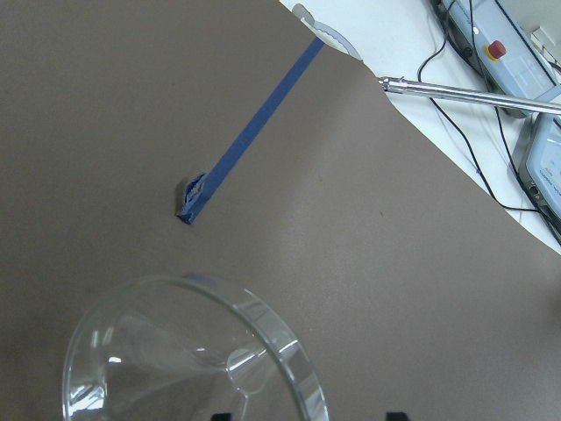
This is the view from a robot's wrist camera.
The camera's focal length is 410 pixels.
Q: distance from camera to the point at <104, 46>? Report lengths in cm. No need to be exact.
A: 26
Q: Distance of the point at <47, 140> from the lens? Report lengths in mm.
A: 220
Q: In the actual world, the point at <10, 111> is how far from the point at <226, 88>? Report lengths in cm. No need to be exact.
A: 14
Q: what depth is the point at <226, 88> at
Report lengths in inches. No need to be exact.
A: 12
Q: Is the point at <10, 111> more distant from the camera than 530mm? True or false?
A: false
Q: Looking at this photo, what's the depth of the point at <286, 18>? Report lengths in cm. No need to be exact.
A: 35
